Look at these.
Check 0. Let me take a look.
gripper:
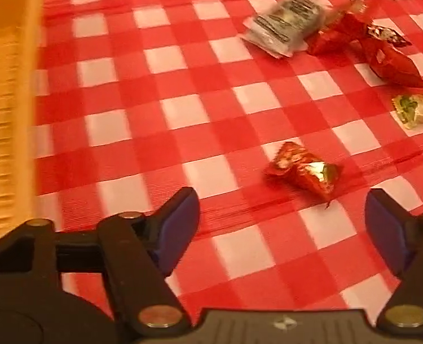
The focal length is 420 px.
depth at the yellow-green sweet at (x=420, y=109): 30.2 cm
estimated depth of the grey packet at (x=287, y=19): 33.7 cm
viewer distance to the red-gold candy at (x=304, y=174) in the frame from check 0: 25.6 cm
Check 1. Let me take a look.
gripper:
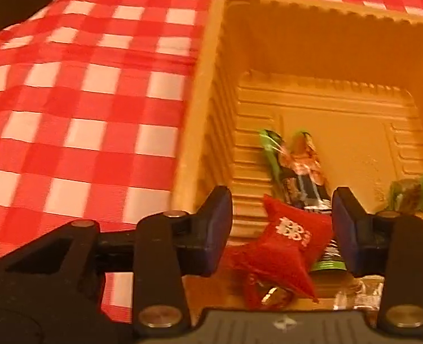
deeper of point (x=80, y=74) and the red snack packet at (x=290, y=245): point (x=80, y=74)
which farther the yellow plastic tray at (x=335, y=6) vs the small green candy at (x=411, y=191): the yellow plastic tray
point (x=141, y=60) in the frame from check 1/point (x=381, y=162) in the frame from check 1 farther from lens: point (x=141, y=60) in the frame from check 1
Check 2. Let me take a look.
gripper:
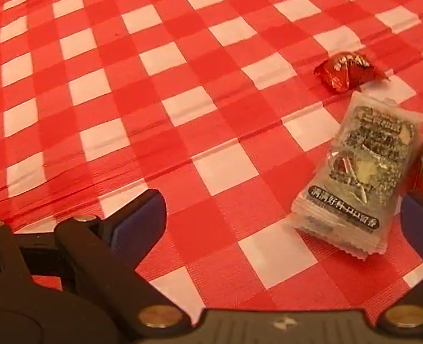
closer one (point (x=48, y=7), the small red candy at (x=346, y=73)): the small red candy at (x=346, y=73)
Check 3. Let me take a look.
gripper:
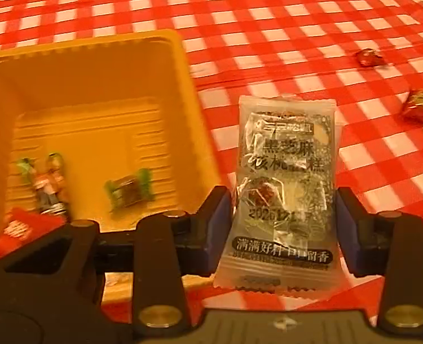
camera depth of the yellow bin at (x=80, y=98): 43.2 cm
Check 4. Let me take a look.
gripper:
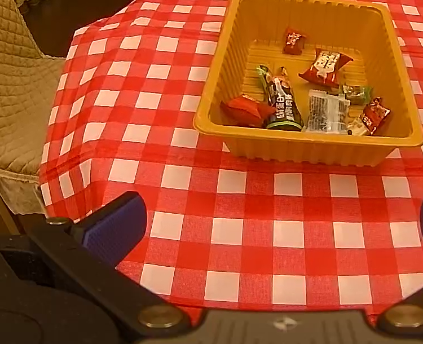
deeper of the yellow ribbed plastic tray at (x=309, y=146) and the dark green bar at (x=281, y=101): the dark green bar
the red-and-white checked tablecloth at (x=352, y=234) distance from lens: 37.6 cm
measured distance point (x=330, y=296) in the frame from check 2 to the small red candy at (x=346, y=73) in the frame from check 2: 13.2 cm
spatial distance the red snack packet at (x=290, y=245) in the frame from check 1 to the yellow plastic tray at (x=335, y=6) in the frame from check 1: 21.1 cm
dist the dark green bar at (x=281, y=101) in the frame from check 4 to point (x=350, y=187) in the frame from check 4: 12.8 cm
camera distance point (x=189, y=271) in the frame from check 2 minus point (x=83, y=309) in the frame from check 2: 13.1 cm
